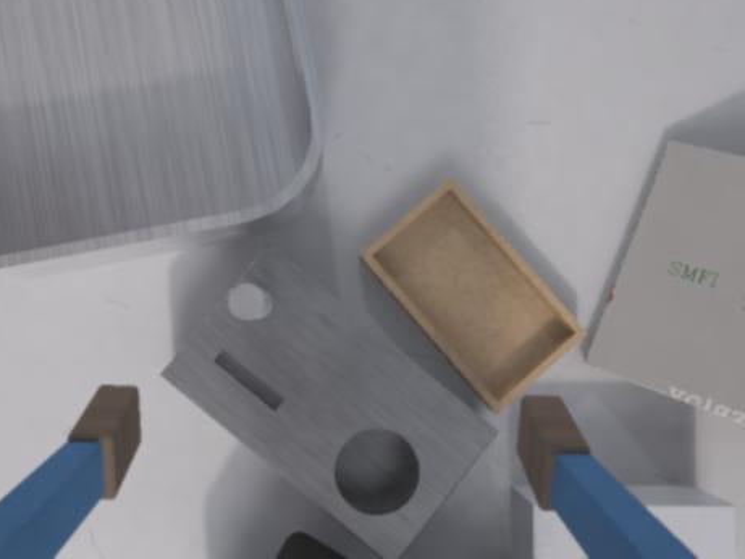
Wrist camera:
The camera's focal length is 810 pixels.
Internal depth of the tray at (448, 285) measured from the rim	0.008 metres
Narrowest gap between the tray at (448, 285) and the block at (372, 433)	0.005 metres
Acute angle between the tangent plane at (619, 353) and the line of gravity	58°
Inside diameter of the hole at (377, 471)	0.028 metres
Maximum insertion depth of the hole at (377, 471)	0.025 metres
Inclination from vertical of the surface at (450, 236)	90°
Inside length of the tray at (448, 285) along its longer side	0.067 metres
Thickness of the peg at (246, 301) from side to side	0.010 metres
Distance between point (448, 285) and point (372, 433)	0.060 metres
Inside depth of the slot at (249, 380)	0.006 metres
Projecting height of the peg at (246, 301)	0.048 metres
